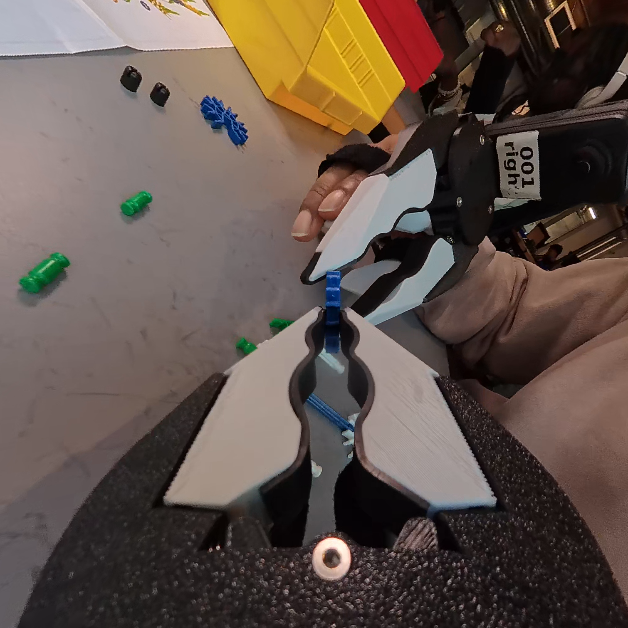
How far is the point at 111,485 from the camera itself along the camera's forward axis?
6.6 centimetres

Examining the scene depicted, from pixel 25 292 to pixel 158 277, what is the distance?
5.1 centimetres

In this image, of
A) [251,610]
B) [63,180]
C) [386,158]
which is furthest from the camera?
[386,158]

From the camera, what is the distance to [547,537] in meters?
0.052

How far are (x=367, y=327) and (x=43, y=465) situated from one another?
110 millimetres

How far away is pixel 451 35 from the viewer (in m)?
4.900

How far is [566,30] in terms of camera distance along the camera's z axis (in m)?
4.777

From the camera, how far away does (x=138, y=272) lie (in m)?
0.162

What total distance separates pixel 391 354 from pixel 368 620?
7.1 cm

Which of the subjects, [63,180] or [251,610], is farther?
[63,180]

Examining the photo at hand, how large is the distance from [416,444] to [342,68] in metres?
0.566

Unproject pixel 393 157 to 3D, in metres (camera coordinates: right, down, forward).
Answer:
(0.041, -0.077, 0.175)

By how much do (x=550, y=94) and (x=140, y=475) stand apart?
1.556 meters

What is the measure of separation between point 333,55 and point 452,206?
421 mm

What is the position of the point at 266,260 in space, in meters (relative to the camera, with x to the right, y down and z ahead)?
(-0.031, -0.034, 0.236)

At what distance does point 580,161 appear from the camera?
0.571 ft

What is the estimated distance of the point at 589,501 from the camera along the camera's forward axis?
0.684 ft

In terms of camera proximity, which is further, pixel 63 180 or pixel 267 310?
pixel 267 310

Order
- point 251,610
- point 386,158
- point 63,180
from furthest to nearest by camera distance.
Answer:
point 386,158
point 63,180
point 251,610

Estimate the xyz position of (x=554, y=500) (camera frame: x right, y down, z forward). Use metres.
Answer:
(0.047, 0.036, 0.058)

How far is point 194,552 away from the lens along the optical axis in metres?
0.054

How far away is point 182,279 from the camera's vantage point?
0.178 m
